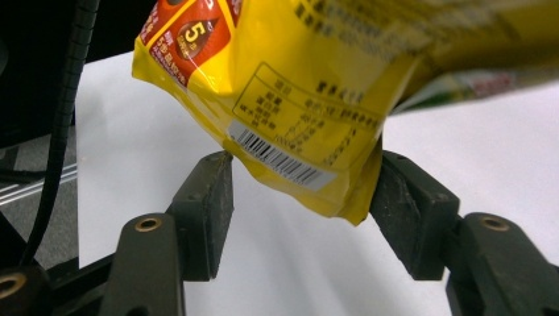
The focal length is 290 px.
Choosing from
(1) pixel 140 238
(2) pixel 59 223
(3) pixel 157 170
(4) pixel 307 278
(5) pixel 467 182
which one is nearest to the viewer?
(1) pixel 140 238

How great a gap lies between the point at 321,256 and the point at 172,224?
0.395 feet

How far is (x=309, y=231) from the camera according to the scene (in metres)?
0.178

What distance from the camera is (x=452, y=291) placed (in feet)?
0.226

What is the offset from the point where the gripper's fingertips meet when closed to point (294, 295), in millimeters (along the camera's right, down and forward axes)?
(0, 68, 42)

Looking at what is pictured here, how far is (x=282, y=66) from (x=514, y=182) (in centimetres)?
20.6

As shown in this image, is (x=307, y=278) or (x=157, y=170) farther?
(x=157, y=170)

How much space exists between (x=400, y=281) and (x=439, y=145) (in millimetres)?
113

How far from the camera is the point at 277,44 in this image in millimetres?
61

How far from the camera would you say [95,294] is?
0.062 meters

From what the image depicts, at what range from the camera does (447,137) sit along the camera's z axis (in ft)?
0.725

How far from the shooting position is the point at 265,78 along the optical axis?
0.066 metres

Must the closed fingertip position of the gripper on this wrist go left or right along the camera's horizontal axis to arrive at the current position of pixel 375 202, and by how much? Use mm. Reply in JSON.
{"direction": "right", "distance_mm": 25}

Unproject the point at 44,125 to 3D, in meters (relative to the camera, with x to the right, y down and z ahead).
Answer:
(-0.863, -0.117, 1.044)

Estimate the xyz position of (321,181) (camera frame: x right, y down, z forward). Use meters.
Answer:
(0.012, 0.007, 0.083)

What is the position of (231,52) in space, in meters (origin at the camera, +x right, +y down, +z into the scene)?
(-0.012, -0.026, 0.072)

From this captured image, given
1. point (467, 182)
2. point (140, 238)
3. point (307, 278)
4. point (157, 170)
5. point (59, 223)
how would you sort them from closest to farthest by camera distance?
point (140, 238) → point (307, 278) → point (467, 182) → point (157, 170) → point (59, 223)

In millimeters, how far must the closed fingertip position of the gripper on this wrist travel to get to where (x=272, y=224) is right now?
81

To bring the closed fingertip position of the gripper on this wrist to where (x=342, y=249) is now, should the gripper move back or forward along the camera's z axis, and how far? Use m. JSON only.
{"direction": "forward", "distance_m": 0.057}

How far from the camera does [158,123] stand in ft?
0.840

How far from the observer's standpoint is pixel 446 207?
0.070 m

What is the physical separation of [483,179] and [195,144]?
0.213 m

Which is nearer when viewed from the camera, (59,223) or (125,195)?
(125,195)

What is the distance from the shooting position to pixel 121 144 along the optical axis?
243 mm

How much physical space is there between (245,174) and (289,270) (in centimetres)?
7.7

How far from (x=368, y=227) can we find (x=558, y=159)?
14.8 cm

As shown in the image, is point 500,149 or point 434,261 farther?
point 500,149
